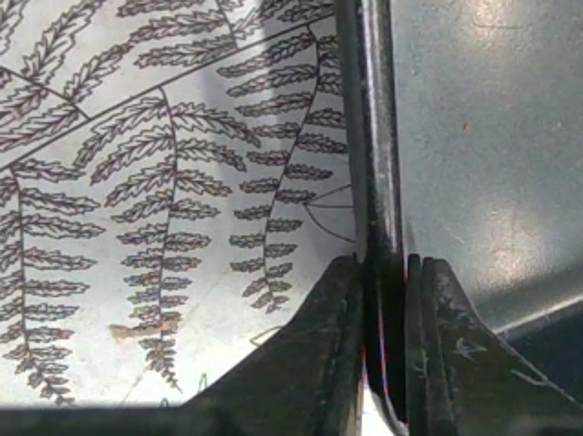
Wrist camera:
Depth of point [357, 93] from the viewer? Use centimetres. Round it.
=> 12 cm or so.
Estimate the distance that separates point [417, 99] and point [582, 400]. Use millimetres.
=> Best guess: 76 mm.
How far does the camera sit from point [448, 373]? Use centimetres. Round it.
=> 9 cm, roughly.
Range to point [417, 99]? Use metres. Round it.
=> It's 0.14 m away.
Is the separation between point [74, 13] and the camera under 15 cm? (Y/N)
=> Y.
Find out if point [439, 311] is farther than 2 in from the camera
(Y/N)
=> Y.
